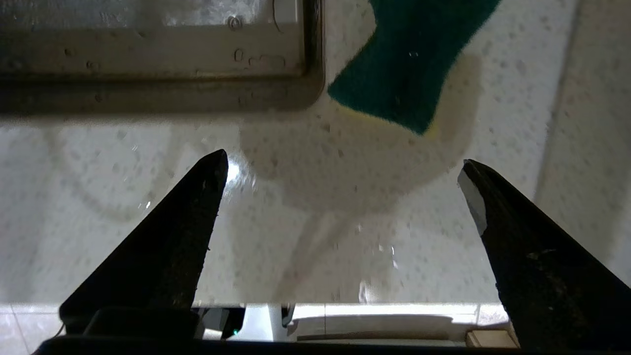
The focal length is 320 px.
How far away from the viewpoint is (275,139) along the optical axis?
14.7cm

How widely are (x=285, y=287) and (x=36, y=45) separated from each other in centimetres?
16.2

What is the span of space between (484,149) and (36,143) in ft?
0.69

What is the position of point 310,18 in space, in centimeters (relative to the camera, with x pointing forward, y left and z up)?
(13.6, 0.2, 7.0)

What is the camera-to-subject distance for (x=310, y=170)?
0.15 metres

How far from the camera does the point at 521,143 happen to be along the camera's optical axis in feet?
0.47

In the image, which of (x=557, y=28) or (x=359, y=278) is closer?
(x=557, y=28)

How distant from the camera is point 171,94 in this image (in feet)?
0.48

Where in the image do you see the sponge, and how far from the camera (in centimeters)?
(409, 64), 12.4 centimeters

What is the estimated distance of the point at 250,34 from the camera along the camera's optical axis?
0.14 m

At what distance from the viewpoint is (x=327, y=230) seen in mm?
162

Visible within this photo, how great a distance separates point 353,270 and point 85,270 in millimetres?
144

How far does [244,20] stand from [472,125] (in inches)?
4.30

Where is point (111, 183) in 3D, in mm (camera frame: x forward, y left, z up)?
(155, 99, -1)

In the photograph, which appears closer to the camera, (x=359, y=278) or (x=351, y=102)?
(x=351, y=102)

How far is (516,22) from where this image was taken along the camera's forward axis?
0.423 feet

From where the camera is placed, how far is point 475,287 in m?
0.17
